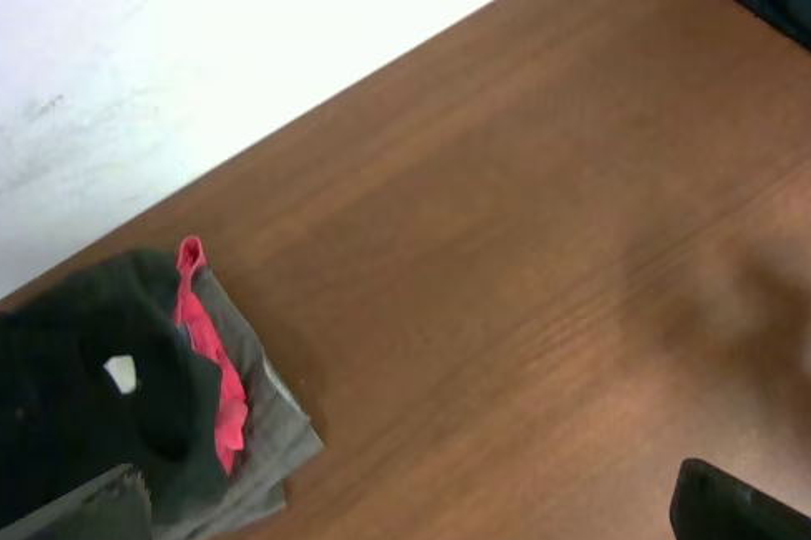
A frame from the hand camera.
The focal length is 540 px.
Laterally, the black fabric at x=32, y=424 lies away from the gripper tips by 11.7 inches to the left.
For the fingertips to be even with the black fabric at x=32, y=424, the arm must advance 10.1 inches.
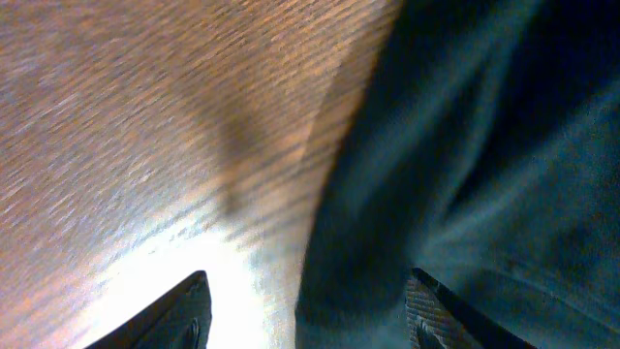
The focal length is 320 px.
Laterally, the black fabric at x=472, y=193 lies away from the gripper tips by 2.3 inches to the right.
For the fingertips to be even with the black fabric at x=472, y=193, the arm must advance 1.0 inches.
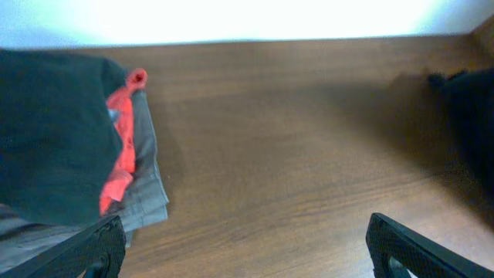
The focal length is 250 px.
Laterally, the black fabric at x=60, y=143 lies away from the gripper tips by 8.5 inches to the left.
For the fingertips to be even with the black fabric at x=60, y=143, the arm must advance 7.2 inches.
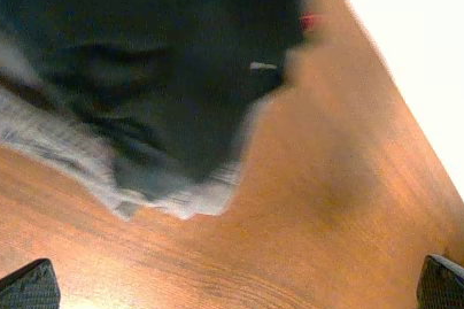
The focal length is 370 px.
Laterally, the black fabric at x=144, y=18 lies away from the gripper tips by 2.1 inches to the left.
For the fingertips to be even with the black fabric, the arm must advance 5.7 inches.
